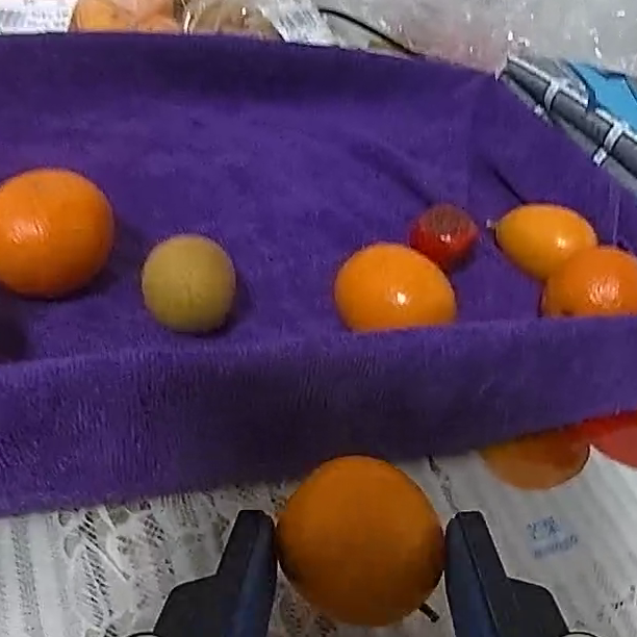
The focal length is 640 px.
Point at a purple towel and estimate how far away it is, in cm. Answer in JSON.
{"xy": [297, 158], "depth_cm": 26.2}
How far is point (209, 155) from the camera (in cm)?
24.7
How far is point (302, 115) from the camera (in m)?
0.29
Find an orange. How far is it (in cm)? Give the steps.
Location: (360, 538)
Opposite edges: (302, 482), (422, 602)
Span in the image = sqrt((422 - 302)^2 + (602 - 482)^2) = 170 px
True span: about 3.1 cm
Depth = focal length * true span / span in the image = 640 * 3.1 / 170 = 11.7 cm
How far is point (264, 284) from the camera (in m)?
0.20
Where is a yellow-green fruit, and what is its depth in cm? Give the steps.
Location: (187, 280)
Opposite edges: (142, 277), (236, 289)
Span in the image = sqrt((236 - 142)^2 + (289 - 277)^2) = 95 px
True span: about 2.6 cm
Depth = focal length * true span / span in the image = 640 * 2.6 / 95 = 17.5 cm
